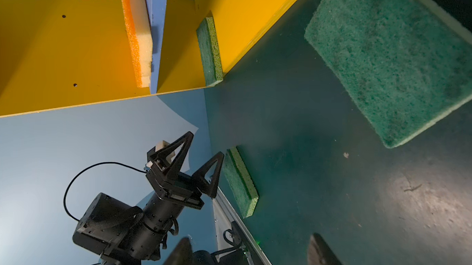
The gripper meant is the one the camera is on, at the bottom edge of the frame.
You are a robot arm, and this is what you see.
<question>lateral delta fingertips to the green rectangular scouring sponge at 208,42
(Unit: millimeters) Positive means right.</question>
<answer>-68</answer>
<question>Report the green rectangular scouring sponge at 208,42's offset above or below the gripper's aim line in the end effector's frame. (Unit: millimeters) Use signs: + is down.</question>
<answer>-4</answer>
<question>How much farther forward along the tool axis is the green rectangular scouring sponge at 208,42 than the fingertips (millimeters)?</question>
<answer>397</answer>
